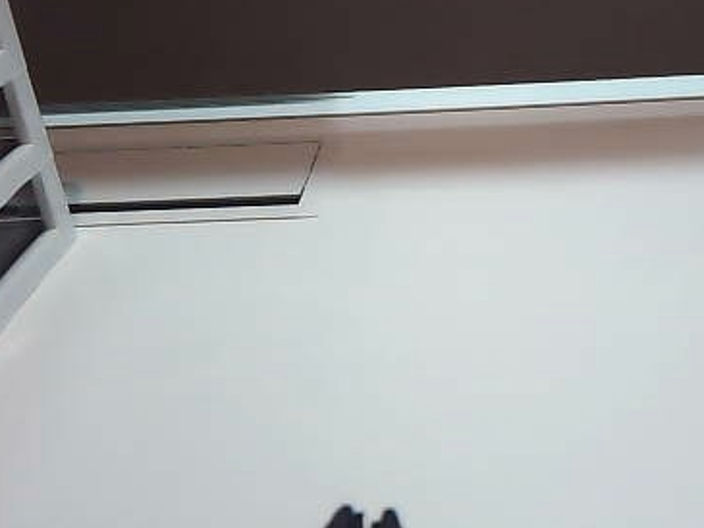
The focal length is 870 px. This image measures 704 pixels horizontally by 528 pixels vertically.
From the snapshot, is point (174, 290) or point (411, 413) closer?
point (411, 413)

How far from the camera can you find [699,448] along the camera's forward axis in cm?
31.6

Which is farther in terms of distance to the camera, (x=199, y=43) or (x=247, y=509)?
(x=199, y=43)

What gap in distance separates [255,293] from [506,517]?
0.187 m

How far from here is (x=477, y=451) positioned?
329 mm

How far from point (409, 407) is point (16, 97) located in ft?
0.851

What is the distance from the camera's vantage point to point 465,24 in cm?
56.9

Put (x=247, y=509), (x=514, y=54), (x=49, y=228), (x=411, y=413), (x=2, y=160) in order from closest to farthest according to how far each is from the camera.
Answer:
(x=247, y=509) < (x=411, y=413) < (x=2, y=160) < (x=49, y=228) < (x=514, y=54)

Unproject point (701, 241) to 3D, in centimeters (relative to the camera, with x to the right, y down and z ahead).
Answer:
(17.9, -1.1, 43.6)

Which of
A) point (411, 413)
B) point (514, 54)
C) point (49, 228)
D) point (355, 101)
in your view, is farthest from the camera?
point (355, 101)

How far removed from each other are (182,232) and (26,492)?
0.632 feet

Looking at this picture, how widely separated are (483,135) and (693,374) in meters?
0.274

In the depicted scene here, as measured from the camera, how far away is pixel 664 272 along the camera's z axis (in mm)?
415

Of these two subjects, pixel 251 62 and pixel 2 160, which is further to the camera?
pixel 251 62

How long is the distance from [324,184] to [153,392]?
199mm

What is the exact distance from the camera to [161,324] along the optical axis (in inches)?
16.87

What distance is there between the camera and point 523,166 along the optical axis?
53.6cm

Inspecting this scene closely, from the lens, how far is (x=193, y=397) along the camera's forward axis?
37.8cm

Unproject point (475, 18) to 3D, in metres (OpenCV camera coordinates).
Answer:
(0.081, -0.163, 0.567)

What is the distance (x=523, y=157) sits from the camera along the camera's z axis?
1.794 feet

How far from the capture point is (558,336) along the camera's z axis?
383mm

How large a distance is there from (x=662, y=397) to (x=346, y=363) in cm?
13.3

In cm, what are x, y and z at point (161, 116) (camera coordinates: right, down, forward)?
(-14.1, -11.0, 66.9)
